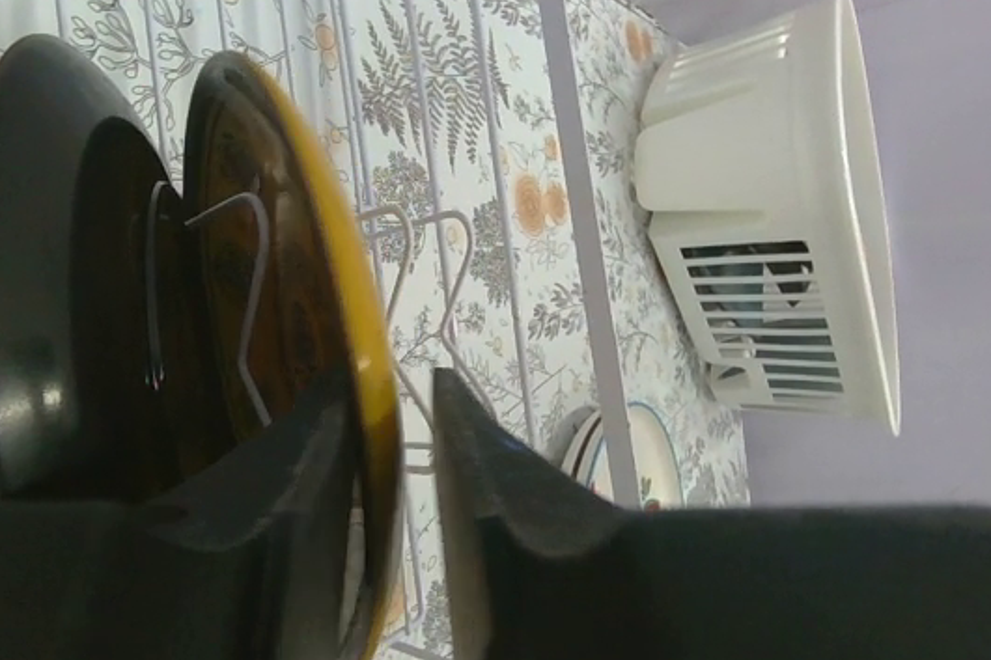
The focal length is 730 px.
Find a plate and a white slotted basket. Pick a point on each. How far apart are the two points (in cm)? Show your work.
Plate: at (251, 144), depth ≈ 14.9 cm
White slotted basket: at (756, 163), depth ≈ 53.8 cm
Offset in the image plane ≈ 30.2 cm
Depth offset = 53.8 − 14.9 = 38.9 cm
Distance = √(offset in the image plane² + depth offset²) = √(30.2² + 38.9²) = 49.2 cm
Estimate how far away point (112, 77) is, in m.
0.233
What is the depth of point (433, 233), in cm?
37.5
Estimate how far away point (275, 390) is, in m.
0.149
